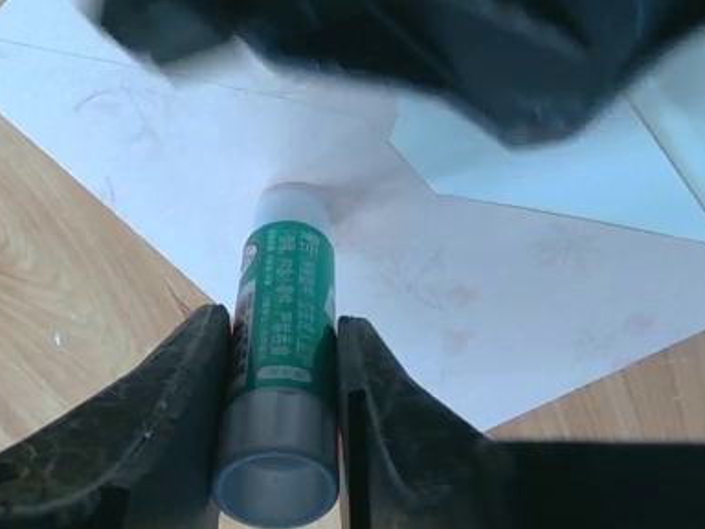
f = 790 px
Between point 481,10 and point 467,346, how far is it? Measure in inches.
4.7in
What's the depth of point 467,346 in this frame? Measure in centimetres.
20.4cm
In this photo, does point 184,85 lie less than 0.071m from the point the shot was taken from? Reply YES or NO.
NO
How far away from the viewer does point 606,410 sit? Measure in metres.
0.218m
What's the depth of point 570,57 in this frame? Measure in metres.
0.106m
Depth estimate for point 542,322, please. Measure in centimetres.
19.8cm
